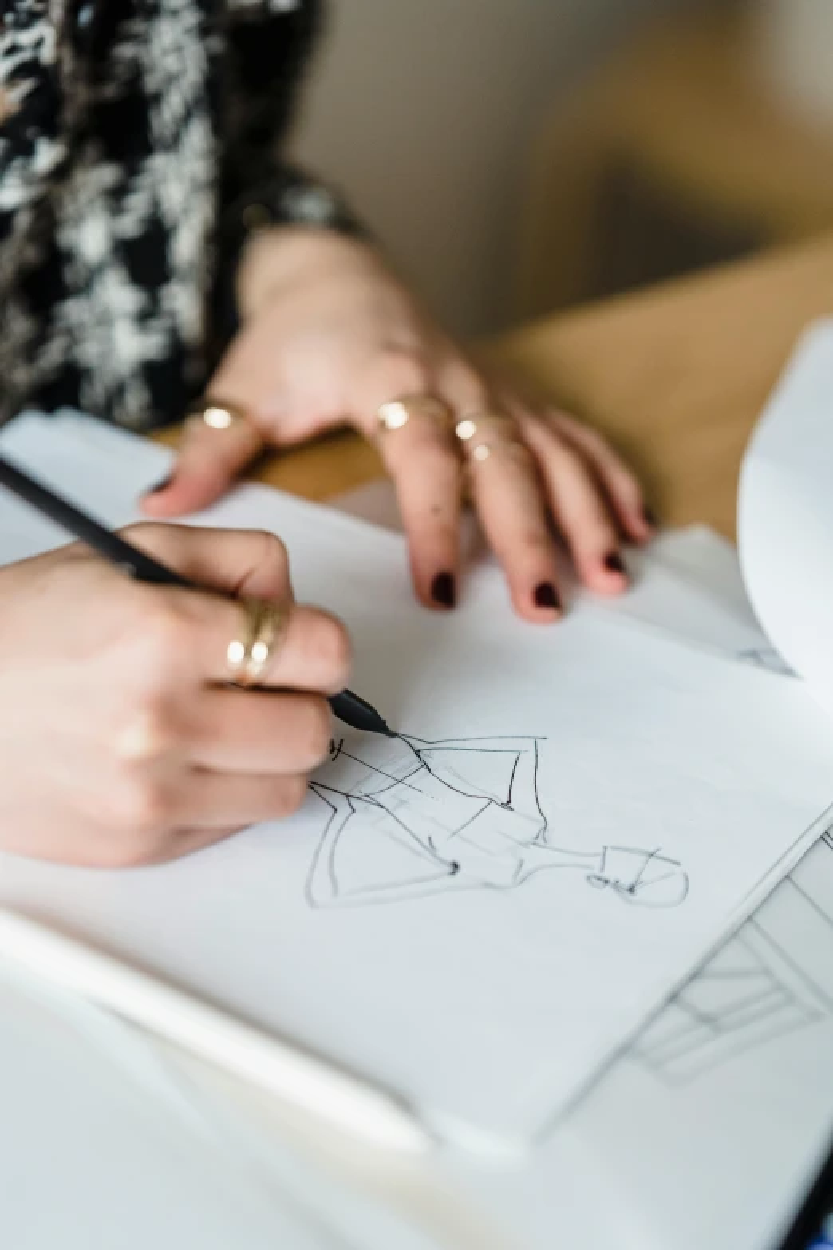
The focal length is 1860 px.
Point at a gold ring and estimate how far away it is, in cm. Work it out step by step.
Position in the image: (256, 640)
Edges: (238, 685), (272, 599)
Size in the image = sqrt((272 - 238)**2 + (685 - 599)**2) = 92 px
Actual size ~ 2.1 cm
Distance from the camera = focal length * actual size / size in the image = 1860 * 2.1 / 92 = 42.5 cm
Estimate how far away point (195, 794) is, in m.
0.424
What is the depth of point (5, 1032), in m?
0.400
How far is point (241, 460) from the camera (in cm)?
57.4
